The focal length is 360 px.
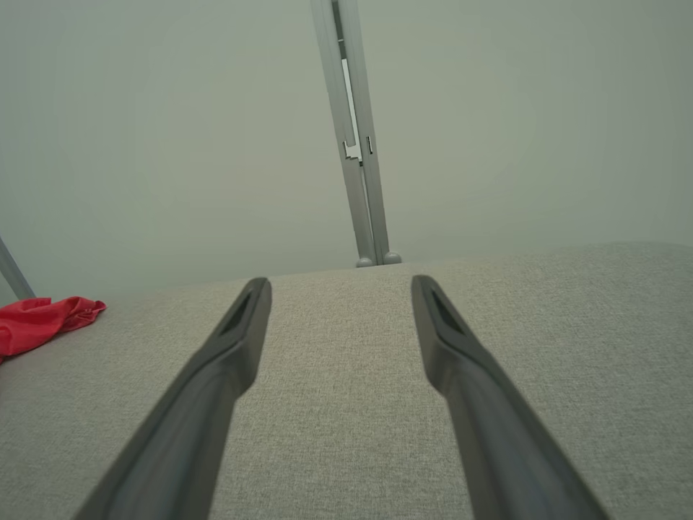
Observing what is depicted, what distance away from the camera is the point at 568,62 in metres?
0.580

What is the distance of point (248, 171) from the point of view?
2.287 ft

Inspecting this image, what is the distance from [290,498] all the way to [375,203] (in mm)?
578

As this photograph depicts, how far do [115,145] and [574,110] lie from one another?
0.861m

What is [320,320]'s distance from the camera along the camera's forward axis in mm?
364

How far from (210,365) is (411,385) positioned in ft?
0.723

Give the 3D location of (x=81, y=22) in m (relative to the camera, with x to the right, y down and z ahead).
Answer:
(-0.478, -0.429, 0.590)

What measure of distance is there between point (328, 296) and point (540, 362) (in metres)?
0.219

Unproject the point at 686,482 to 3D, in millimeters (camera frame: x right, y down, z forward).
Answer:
(183, 120, 188)

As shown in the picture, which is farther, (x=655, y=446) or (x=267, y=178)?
(x=267, y=178)

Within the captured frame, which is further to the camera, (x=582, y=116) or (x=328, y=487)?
(x=582, y=116)

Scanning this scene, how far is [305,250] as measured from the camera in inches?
30.26

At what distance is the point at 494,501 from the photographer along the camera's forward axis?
58 mm

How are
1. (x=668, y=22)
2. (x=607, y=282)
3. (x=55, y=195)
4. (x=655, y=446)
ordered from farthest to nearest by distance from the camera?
(x=55, y=195) → (x=668, y=22) → (x=607, y=282) → (x=655, y=446)

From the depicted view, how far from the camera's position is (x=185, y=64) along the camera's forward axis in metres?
0.616

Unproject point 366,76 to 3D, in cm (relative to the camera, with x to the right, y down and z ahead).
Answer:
(3.4, -32.1, 61.7)

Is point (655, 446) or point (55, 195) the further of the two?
point (55, 195)

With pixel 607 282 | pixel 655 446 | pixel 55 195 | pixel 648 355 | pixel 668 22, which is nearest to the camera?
pixel 655 446

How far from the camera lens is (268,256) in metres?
0.778

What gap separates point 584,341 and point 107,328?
50.8 centimetres

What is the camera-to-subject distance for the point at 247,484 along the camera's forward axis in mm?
219

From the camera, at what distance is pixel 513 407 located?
0.069 metres

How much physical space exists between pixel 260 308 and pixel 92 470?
0.854 ft
